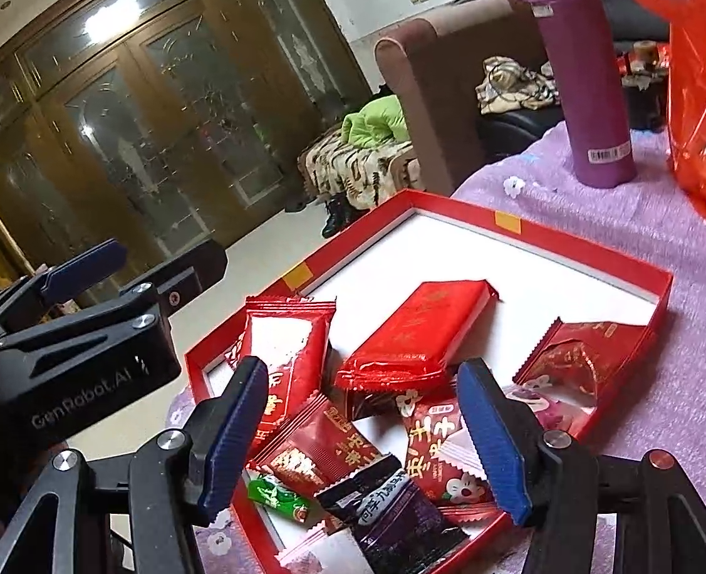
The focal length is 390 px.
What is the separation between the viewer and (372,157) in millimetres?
1830

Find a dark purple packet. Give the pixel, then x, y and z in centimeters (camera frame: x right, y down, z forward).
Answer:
(399, 529), at (2.0, 10.7, 14.4)

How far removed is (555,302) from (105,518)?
0.25 metres

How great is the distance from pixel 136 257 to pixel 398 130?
2.31 metres

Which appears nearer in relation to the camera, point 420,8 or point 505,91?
point 505,91

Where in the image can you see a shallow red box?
(656,300)

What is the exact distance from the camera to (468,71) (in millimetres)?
1180

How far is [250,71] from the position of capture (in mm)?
2678

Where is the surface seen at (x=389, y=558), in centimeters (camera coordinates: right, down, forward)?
(1.5, 11.8, 13.6)

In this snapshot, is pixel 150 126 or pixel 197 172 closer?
pixel 150 126

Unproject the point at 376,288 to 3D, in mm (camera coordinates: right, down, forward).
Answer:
(19, 1, 315)

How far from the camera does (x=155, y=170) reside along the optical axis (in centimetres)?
262.0

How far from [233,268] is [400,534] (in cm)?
264.9

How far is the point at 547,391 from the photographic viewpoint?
17.2 centimetres

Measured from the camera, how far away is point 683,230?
0.21 m

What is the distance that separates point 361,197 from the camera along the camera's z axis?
2.09m

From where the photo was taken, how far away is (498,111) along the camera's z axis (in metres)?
1.15

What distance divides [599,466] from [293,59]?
3381 millimetres

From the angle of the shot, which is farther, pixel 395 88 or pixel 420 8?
pixel 420 8
